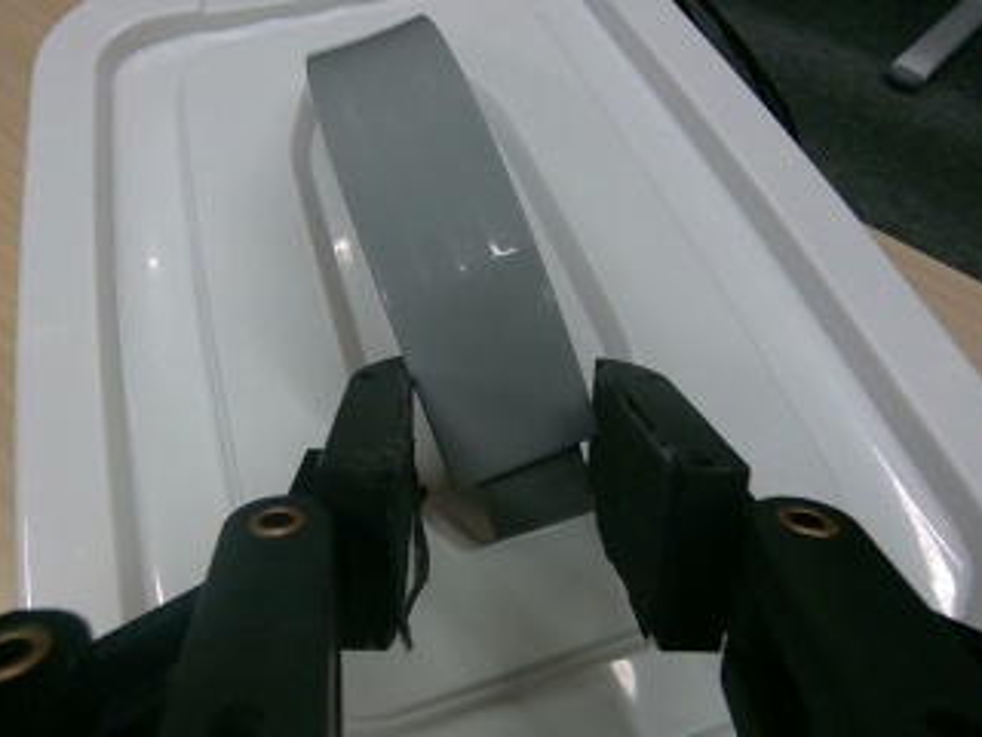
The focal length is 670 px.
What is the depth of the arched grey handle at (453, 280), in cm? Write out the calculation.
Actual size ~ 2.6 cm
Endpoints: (383, 303), (538, 254)
Size in pixels = sqrt((538 - 383)**2 + (303 - 254)**2) = 163 px
Depth = focal length * actual size / size in pixels = 670 * 2.6 / 163 = 10.7 cm
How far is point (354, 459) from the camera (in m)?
0.078
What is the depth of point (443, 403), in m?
0.109
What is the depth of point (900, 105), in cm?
131.1
